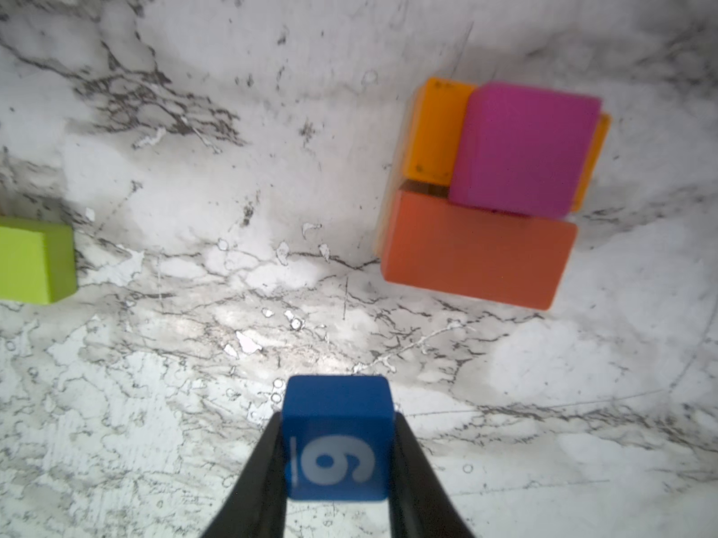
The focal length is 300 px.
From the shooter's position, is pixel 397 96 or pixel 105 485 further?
pixel 105 485

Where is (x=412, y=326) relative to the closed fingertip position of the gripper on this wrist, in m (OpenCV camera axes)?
(0.031, -0.023, 0.048)

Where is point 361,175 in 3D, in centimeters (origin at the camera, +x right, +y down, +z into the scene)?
(0.1, -3.7, 12.5)

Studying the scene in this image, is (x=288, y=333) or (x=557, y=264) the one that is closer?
(x=557, y=264)

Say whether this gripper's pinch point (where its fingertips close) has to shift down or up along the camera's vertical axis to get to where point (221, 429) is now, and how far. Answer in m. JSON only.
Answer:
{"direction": "down", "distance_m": 0.032}

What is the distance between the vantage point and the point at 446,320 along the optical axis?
0.471 ft

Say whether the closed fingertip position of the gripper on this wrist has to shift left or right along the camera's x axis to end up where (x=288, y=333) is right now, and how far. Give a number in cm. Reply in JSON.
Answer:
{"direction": "left", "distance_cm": 2.7}

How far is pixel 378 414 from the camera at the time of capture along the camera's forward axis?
0.08 m

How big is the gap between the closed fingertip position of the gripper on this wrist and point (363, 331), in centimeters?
5.3

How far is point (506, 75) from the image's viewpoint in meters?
0.12

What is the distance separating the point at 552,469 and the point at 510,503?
29 millimetres

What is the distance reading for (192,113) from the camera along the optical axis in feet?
0.38

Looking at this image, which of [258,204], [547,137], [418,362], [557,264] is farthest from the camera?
[418,362]

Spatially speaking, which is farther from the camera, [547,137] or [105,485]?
[105,485]

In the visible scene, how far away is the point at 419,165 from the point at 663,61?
0.345 ft

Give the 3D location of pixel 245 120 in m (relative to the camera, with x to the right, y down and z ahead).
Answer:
(-0.046, -0.056, 0.117)

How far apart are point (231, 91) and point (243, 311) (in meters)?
0.09

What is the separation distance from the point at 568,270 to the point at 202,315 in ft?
0.55

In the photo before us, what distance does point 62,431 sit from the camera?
155mm

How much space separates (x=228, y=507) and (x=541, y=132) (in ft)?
0.36

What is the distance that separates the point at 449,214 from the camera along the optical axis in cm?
10.0

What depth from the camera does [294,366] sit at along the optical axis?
148mm

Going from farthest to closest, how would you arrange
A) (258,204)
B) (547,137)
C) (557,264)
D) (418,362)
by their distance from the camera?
(418,362) > (258,204) > (557,264) > (547,137)

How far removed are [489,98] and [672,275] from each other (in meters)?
0.13

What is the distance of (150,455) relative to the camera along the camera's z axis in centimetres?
16.0

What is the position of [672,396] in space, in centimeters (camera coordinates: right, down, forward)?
(15.2, 5.8, 15.8)

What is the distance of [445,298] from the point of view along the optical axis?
0.14 metres
